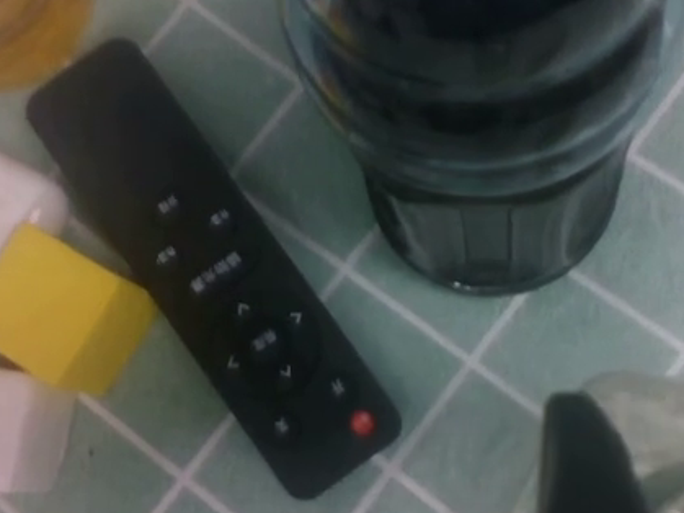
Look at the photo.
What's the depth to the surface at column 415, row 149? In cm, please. Looking through the camera, the surface at column 415, row 149 is about 17.1cm away.
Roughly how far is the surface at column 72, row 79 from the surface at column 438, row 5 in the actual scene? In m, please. Between the surface at column 72, row 79 and the surface at column 438, row 5, the distance is 0.199m.
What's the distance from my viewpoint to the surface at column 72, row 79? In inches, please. The surface at column 72, row 79 appears at a camera distance of 12.3in.
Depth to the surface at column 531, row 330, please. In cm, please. Relative to the camera, the surface at column 531, row 330 sits at a depth of 28.7cm.
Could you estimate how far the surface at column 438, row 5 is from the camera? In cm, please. From the lens, the surface at column 438, row 5 is about 13.9cm away.
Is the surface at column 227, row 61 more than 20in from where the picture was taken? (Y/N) N
